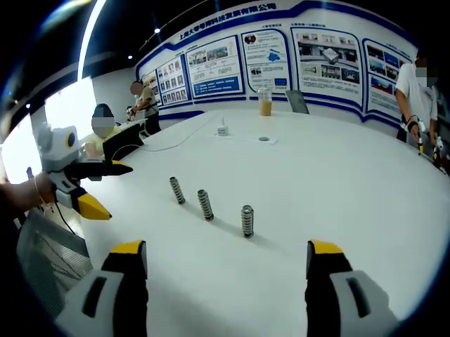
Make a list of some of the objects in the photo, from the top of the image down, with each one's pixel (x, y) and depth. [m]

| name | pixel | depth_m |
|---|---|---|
| wall poster | [266, 53] | 1.548 |
| wall poster | [214, 68] | 2.108 |
| wall poster | [171, 78] | 2.703 |
| wall poster | [150, 80] | 3.103 |
| plastic drink cup | [264, 95] | 0.751 |
| gray mesh chair | [295, 97] | 1.025 |
| white power adapter | [222, 130] | 0.557 |
| black laptop | [121, 144] | 0.575 |
| metal spring | [174, 184] | 0.255 |
| metal spring | [202, 196] | 0.213 |
| metal spring | [247, 211] | 0.173 |

